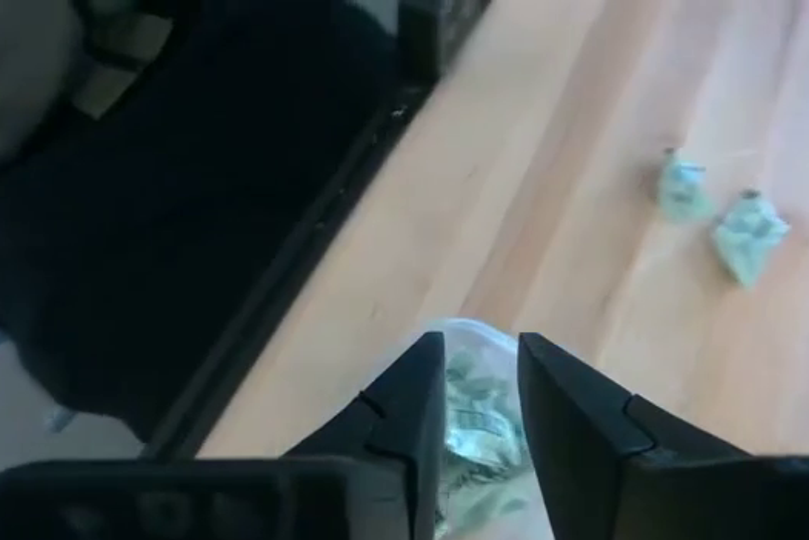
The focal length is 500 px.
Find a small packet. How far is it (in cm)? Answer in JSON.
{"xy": [749, 231], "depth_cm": 26.7}
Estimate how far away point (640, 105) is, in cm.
29.7
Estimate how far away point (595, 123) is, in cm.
28.9
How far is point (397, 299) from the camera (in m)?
0.242
